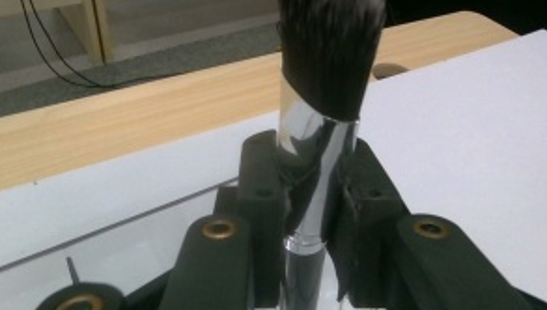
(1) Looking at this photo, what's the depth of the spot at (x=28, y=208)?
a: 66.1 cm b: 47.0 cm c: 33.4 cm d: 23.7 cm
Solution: d
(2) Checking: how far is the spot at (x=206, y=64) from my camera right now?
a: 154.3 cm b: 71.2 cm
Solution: a
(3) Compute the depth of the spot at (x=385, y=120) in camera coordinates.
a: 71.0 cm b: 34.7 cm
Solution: b
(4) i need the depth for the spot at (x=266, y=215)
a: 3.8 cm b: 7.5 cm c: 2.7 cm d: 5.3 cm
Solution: b
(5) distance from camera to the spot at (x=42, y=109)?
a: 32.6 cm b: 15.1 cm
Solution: a
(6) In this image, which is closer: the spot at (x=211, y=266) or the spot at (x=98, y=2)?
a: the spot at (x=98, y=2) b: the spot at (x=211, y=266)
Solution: b
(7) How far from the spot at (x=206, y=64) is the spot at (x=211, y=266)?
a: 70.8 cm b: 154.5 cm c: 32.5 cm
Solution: b
